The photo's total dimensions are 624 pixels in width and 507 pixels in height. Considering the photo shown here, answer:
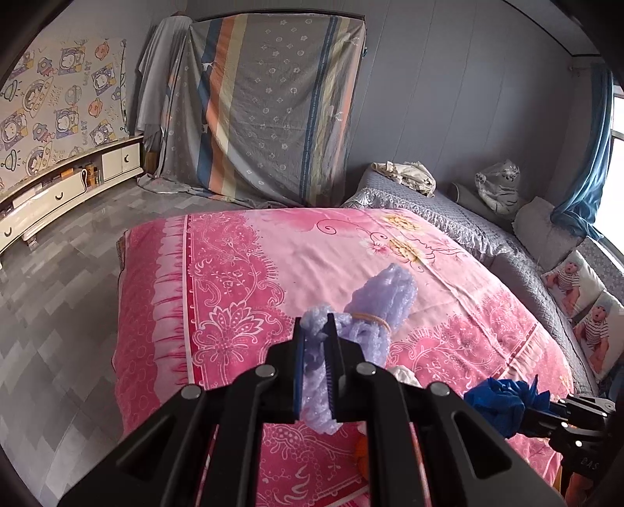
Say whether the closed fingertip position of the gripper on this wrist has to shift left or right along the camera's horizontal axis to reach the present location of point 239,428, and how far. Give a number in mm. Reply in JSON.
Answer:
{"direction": "left", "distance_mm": 19}

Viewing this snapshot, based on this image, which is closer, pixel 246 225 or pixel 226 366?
pixel 226 366

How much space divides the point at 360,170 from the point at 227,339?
2126 millimetres

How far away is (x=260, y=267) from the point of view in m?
0.339

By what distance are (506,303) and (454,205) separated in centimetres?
152.6

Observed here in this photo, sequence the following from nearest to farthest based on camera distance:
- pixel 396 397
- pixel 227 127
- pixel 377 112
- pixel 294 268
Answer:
pixel 396 397
pixel 294 268
pixel 227 127
pixel 377 112

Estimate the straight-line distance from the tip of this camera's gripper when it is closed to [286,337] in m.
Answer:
0.134

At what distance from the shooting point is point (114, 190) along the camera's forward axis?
63.71 inches

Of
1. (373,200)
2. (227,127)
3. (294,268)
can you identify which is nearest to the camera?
(294,268)

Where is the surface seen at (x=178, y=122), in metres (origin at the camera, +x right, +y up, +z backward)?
(-1.197, 1.268, -1.611)

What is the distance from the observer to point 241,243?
0.378 meters

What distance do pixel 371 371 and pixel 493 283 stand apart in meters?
0.543

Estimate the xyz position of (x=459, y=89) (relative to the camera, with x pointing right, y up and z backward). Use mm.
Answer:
(1308, 1569, -1397)

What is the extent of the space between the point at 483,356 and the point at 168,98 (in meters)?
2.546

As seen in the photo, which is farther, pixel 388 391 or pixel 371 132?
pixel 371 132

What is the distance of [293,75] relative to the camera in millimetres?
1295

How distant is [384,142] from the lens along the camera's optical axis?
6.112ft

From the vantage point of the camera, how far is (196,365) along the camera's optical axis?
196 millimetres

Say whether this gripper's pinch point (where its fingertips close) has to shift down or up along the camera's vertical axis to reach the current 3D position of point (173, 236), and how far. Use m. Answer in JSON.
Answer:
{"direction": "up", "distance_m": 0.083}

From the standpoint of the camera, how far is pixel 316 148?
156.7 centimetres

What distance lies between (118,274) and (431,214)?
1.714 meters

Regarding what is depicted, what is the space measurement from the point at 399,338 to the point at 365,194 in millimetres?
1080

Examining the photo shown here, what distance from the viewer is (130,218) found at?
4.387ft

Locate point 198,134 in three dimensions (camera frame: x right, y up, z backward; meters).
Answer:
(-0.963, 1.098, -1.641)

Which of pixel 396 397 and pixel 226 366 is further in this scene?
pixel 226 366

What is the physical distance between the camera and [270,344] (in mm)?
242

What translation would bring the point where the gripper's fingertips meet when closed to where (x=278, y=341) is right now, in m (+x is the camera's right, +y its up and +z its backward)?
(-0.036, -0.047, -0.117)
